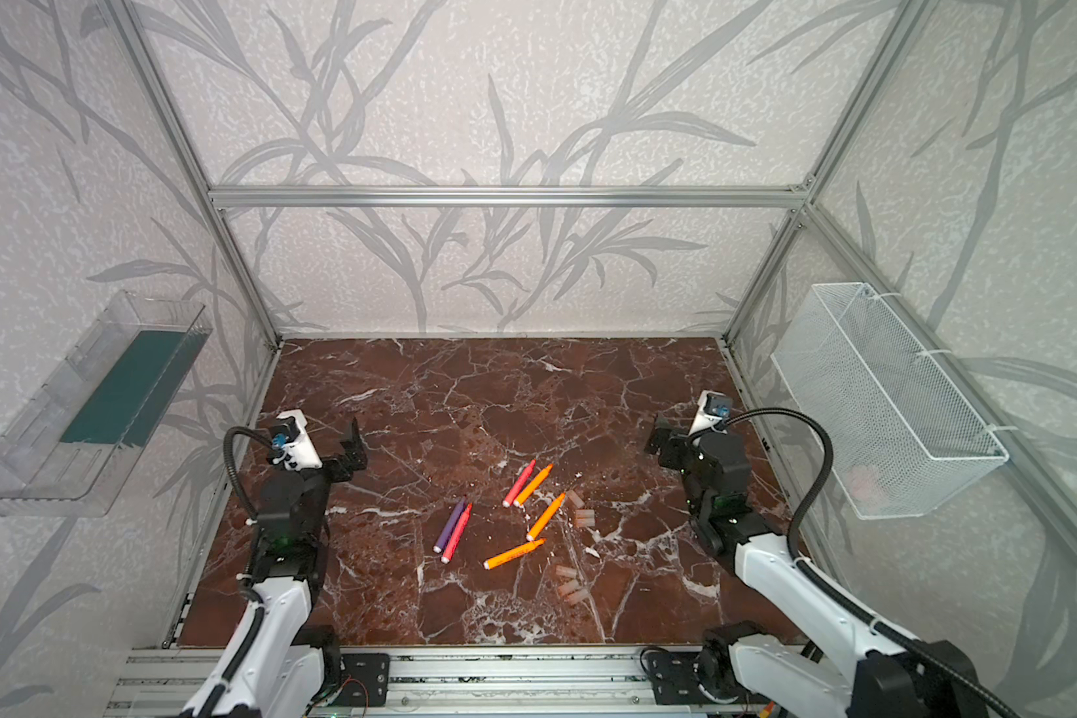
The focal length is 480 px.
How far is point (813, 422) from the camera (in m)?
0.66
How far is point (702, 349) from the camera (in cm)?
121.9
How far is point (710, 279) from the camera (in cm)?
116.4
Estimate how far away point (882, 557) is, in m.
0.82
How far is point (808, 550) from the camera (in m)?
0.89
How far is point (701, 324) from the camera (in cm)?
127.1
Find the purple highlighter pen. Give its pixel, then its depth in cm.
(457, 509), 92.9 cm
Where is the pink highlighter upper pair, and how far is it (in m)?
(531, 464), 0.999 m
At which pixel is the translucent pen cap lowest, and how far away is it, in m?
(571, 588), 0.841 m
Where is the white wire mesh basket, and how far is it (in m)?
(886, 445), 0.785 m
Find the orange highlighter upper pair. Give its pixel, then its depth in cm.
(519, 500), 94.4 cm
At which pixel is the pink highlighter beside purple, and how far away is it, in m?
(465, 520), 0.915 m
